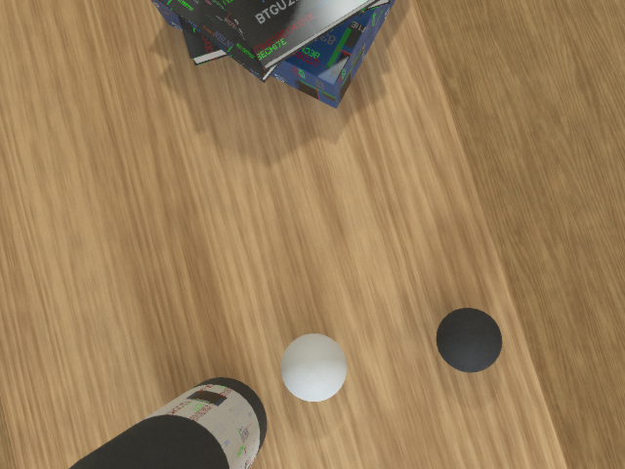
- What depth does the camera see the ball seen at (313, 367) at (centimeters)?
- 47.3 centimeters
- How far off is the point at (308, 12) from whoever took this picture (centimeters)?
- 45.4 centimeters
- Seen from the camera, which is farther off, the point at (198, 0) or the point at (606, 82)?
- The point at (606, 82)
- So how far away from us is the point at (291, 12) in this picture (centimeters)?
- 45.6 centimeters
- Find the distance between the point at (481, 361) and the camera. Report lengths in centimeters.
- 47.1 centimeters
